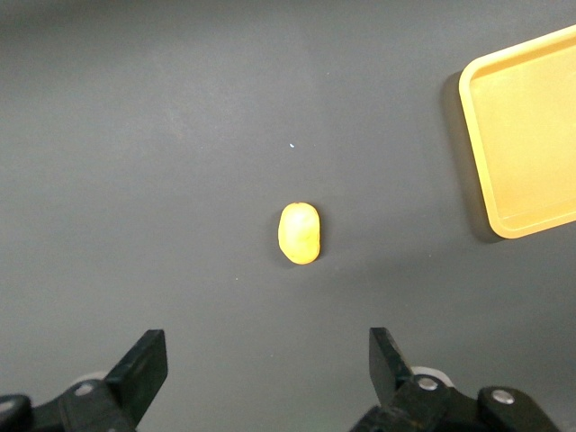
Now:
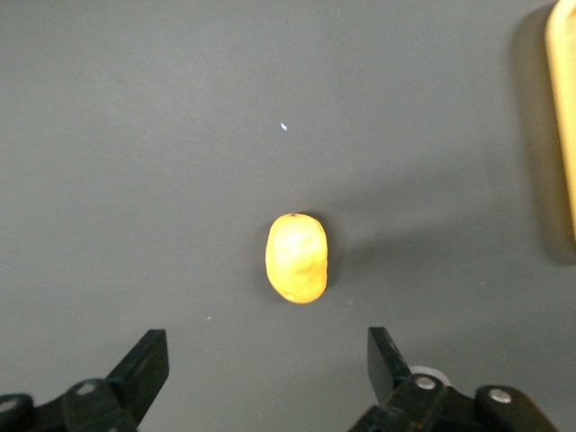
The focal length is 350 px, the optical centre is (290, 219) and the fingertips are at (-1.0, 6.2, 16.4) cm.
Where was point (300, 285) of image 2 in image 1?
[301, 250]
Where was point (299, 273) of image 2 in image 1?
[301, 240]
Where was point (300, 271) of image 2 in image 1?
[301, 239]
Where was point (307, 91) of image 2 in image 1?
[307, 123]
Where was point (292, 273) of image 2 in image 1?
[296, 241]
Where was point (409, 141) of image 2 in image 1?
[375, 157]
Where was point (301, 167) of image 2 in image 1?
[303, 173]
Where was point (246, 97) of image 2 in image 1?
[267, 126]
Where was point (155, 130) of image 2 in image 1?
[205, 147]
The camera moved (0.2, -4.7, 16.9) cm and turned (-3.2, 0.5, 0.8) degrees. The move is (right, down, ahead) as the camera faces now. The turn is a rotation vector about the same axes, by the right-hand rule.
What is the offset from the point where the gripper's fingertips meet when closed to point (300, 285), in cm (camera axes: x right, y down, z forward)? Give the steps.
Same point in image 1: (301, 250)
Lens distortion: small
Without the rotation = (301, 250) rotated by (3.2, -0.5, -0.8) degrees = (298, 230)
Parallax in y = 230 − 285 = -55 px
Pixels from centre = 230 − 219 = 11 px
Depth = (focal length × move down − pixels from centre × move ahead) ÷ parallax = (350 × (-4.7) − 11 × 16.9) ÷ (-55) = (-1645 − 185.9) ÷ (-55) = -1830.9 ÷ (-55) = 33.3 cm
Right of the camera = (x − centre x) × depth ÷ focal length = (300 − 290) × 33.3 ÷ 350 = 1.0 cm
Down from the camera = (y − centre y) × depth ÷ focal length = (285 − 219) × 33.3 ÷ 350 = 6.3 cm
From the fingertips = (right, down, depth) − fingertips = (1.0, 6.3, 33.3) − (-1.0, 6.2, 16.4) = (2.0, 0.1, 16.9) cm
Between the fingers? no
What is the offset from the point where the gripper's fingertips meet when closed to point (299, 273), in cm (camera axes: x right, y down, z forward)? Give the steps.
Same point in image 1: (301, 240)
Lens distortion: small
Without the rotation = (301, 240) rotated by (3.2, -0.5, -0.8) degrees = (298, 220)
Parallax in y = 220 − 273 = -53 px
Pixels from centre = 220 − 219 = 1 px
Depth = (focal length × move down − pixels from centre × move ahead) ÷ parallax = (350 × (-4.7) − 1 × 16.9) ÷ (-53) = (-1645 − 16.9) ÷ (-53) = -1661.9 ÷ (-53) = 31.4 cm
Right of the camera = (x − centre x) × depth ÷ focal length = (299 − 290) × 31.4 ÷ 350 = 0.8 cm
Down from the camera = (y − centre y) × depth ÷ focal length = (273 − 219) × 31.4 ÷ 350 = 4.8 cm
From the fingertips = (right, down, depth) − fingertips = (0.8, 4.8, 31.4) − (-1.0, 6.2, 16.4) = (1.8, -1.4, 15.0) cm
Between the fingers? no
